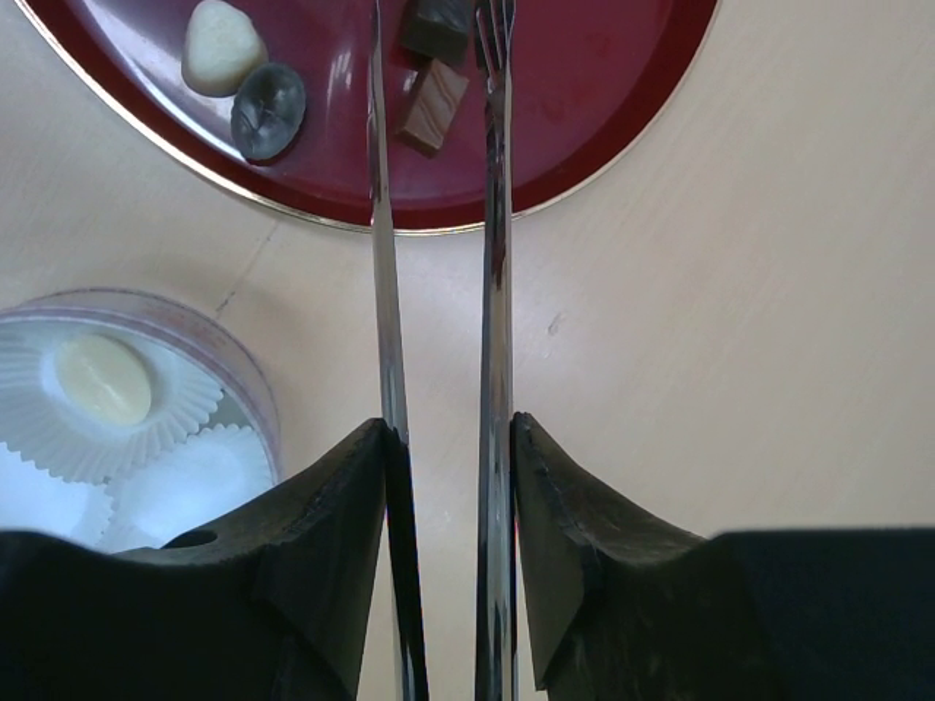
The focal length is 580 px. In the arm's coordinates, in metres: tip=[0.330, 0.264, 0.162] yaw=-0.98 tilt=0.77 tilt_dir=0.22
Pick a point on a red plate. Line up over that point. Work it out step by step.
Red plate: pixel (599, 64)
Going straight down, the gripper lands at: (366, 352)
Gap right in the picture ≈ 0.114 m
Gap up in the picture ≈ 0.134 m
Picture right, in the arm's axes = (cos(yaw), sin(yaw)) = (cos(-0.98), sin(-0.98)) = (0.557, -0.830)
Picture up, in the arm's axes = (-sin(yaw), cos(yaw)) = (0.830, 0.557)
Move = gap right * picture right + gap up * picture up = 0.114 * (0.557, -0.830) + 0.134 * (0.830, 0.557) = (0.175, -0.020) m
Target = tip + move = (0.330, 0.264) + (0.175, -0.020) = (0.505, 0.244) m
Length of the move = sqrt(0.175^2 + (-0.020)^2) = 0.176 m
Lined up already (within 0.02 m)? 0.176 >= 0.02, so no
